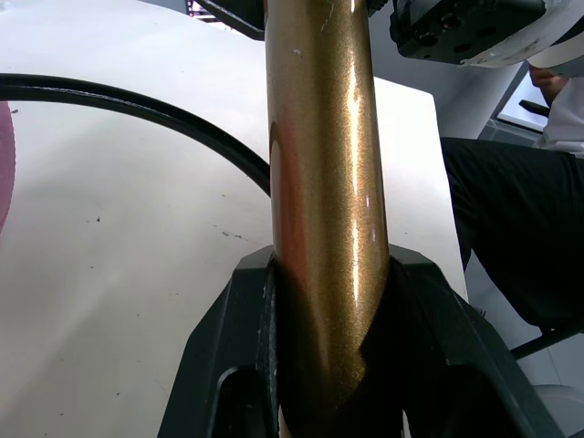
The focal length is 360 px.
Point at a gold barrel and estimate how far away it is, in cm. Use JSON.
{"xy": [331, 250], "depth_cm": 7.2}
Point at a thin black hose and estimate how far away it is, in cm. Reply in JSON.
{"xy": [16, 87], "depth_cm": 12.0}
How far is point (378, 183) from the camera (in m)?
0.079
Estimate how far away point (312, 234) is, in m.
0.073
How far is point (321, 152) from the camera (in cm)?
7.5
